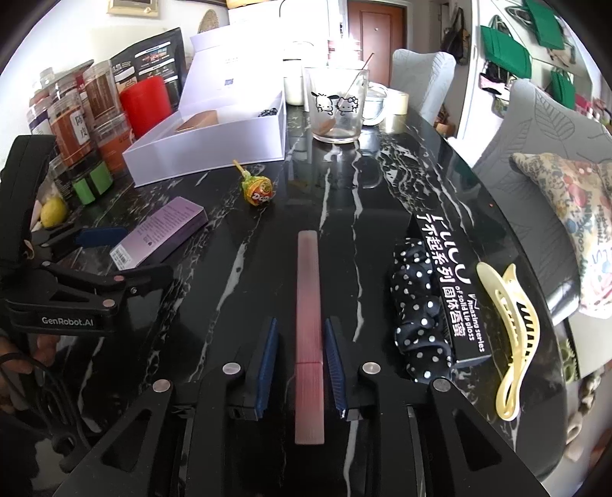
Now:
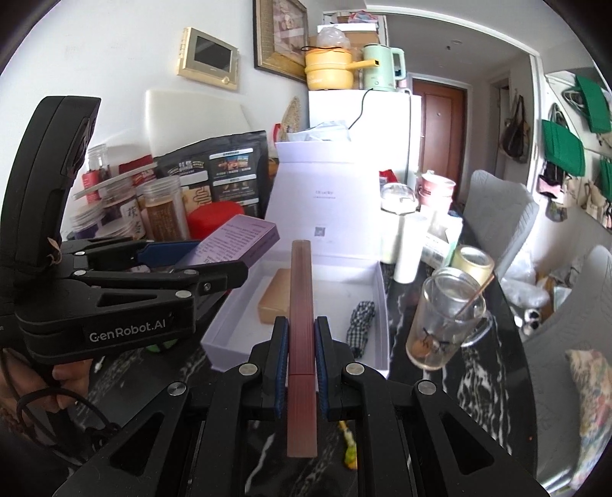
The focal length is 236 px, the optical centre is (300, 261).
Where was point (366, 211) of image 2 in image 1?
[269, 62]
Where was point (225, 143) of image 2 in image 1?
[148, 44]
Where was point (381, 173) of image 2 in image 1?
hidden
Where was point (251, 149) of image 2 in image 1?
[169, 42]
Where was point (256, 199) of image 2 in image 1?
[176, 76]
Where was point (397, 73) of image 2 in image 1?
out of view
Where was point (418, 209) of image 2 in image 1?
[326, 66]
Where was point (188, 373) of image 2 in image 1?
[115, 200]
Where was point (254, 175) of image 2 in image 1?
[173, 59]
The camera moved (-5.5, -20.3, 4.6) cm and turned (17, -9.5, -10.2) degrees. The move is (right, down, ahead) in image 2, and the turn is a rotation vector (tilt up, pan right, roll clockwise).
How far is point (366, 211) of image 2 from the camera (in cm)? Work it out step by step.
Match in image 1: (269, 62)
Lens distortion: too large to triangulate
Depth ~ 42.8 cm
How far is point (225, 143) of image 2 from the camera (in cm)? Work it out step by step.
Match in image 1: (148, 44)
Lens distortion: too large to triangulate
Depth ~ 40.3 cm
